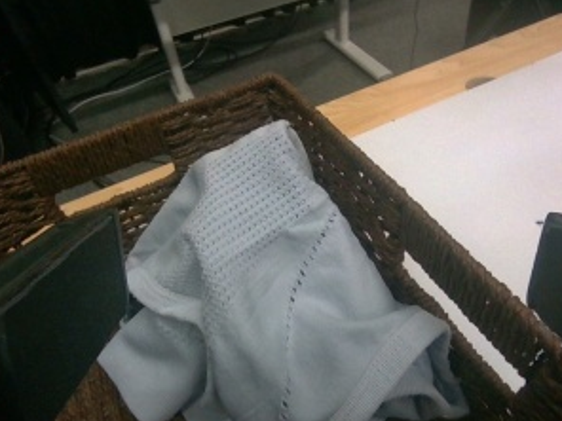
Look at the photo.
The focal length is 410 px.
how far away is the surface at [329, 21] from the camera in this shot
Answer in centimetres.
204.1
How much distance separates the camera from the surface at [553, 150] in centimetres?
37.1
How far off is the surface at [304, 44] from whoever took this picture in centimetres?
190.1
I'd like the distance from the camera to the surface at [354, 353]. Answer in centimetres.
17.4
